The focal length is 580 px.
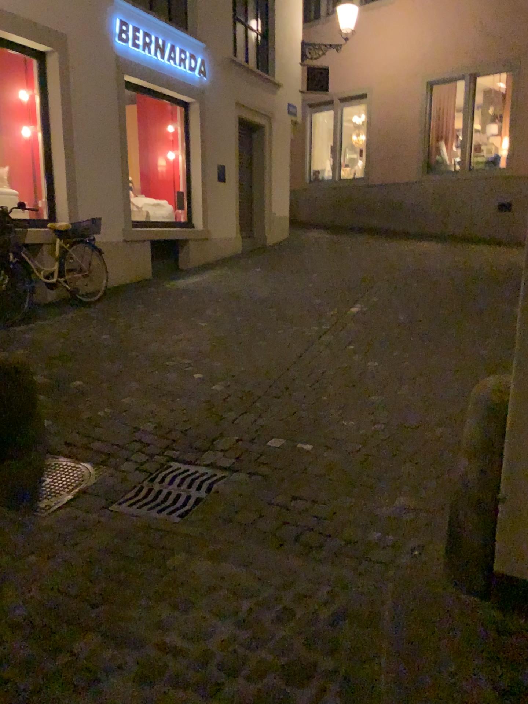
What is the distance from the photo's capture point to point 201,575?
83.0 inches

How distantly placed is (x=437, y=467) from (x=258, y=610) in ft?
4.06

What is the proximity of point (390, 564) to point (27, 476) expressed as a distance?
1872 millimetres

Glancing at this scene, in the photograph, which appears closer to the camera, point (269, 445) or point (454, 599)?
point (454, 599)

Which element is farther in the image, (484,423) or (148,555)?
(148,555)

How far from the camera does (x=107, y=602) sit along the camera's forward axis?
199 centimetres

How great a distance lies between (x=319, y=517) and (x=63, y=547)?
1.04 metres

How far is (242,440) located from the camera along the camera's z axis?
327 centimetres

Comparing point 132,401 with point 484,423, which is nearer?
point 484,423

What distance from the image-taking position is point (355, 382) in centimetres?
401

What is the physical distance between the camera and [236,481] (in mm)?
2838

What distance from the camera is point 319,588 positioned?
1.99 meters

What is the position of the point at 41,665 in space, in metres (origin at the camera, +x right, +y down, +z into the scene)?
(-0.65, 0.94, 1.71)

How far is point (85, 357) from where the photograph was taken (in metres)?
4.59

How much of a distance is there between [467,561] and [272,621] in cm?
68

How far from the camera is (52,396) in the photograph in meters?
3.88

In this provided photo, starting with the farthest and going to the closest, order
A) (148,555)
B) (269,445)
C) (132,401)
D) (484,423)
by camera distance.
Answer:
(132,401) → (269,445) → (148,555) → (484,423)

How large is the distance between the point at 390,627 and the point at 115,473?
167cm

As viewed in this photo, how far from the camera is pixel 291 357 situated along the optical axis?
15.2 ft

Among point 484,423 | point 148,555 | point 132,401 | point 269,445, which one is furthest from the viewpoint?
point 132,401

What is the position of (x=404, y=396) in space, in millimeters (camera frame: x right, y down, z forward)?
(895, 328, 3695)

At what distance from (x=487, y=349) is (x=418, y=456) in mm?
1861

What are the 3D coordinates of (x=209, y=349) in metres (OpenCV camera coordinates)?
(-0.45, 0.04, 4.85)
